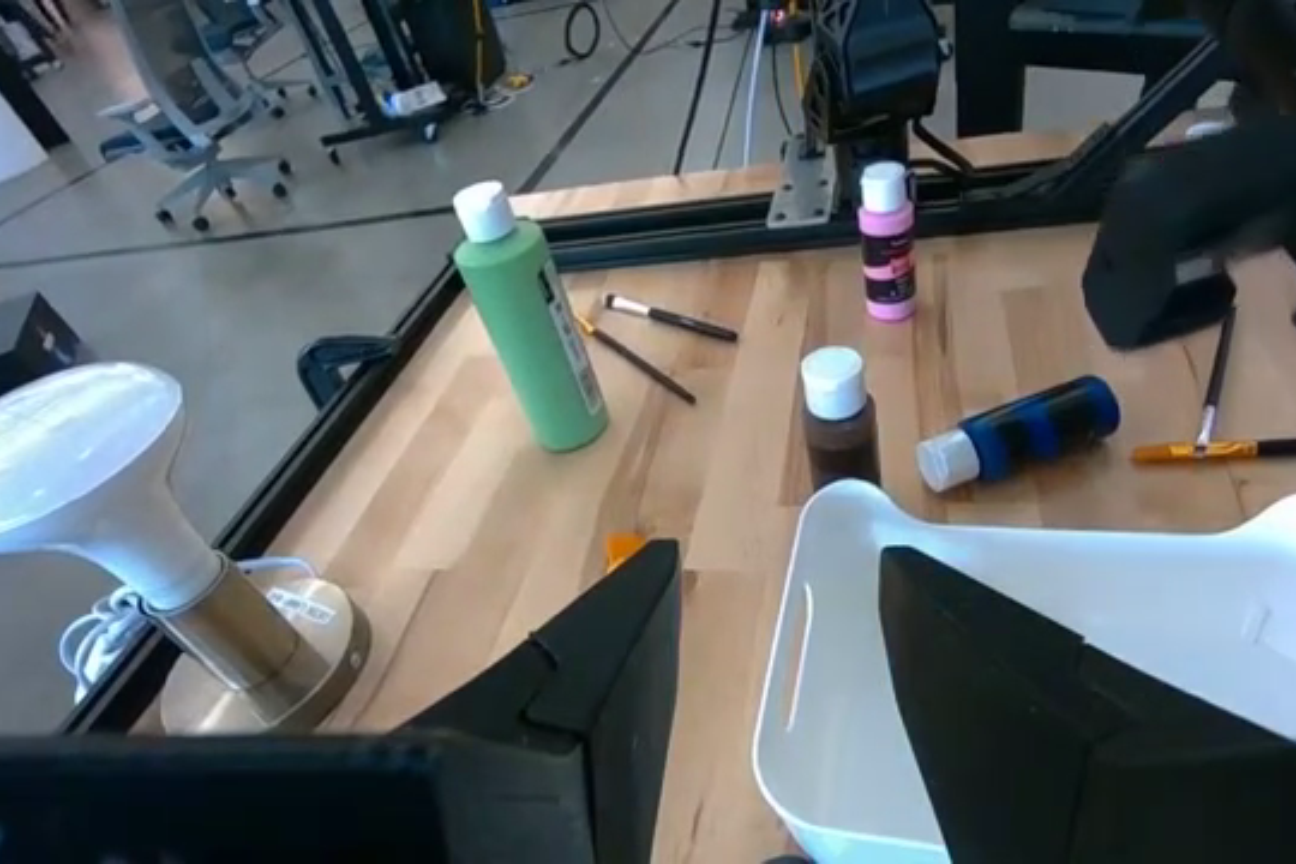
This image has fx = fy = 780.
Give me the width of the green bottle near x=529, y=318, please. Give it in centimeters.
Approx. 4.8 centimeters.
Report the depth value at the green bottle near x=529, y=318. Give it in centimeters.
Approx. 42.7 centimeters.
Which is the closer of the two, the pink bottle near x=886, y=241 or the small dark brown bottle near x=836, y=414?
The small dark brown bottle.
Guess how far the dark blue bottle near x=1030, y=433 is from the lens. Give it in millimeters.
Approx. 383 millimeters.
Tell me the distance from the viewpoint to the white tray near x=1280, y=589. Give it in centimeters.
Approx. 28.0 centimeters.
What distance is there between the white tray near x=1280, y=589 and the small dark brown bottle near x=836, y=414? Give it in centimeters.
Approx. 17.7 centimeters.
